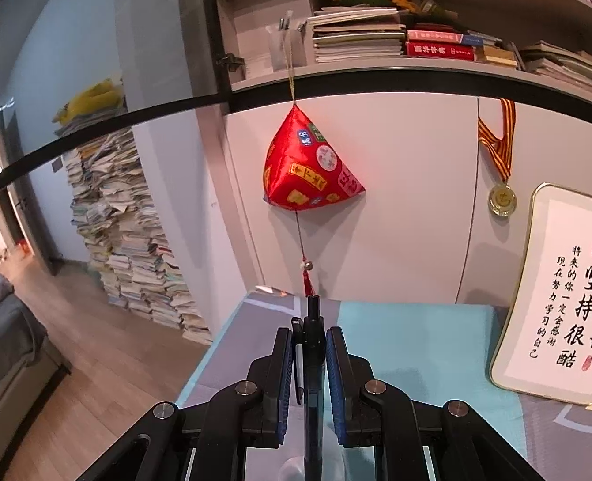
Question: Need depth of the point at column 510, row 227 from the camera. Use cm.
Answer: 44.3 centimetres

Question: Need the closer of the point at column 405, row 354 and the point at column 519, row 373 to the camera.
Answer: the point at column 519, row 373

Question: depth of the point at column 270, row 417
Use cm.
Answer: 6.5 centimetres

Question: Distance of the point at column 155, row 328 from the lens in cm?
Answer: 118.4 centimetres

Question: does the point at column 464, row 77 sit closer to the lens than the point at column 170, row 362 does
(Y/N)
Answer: Y

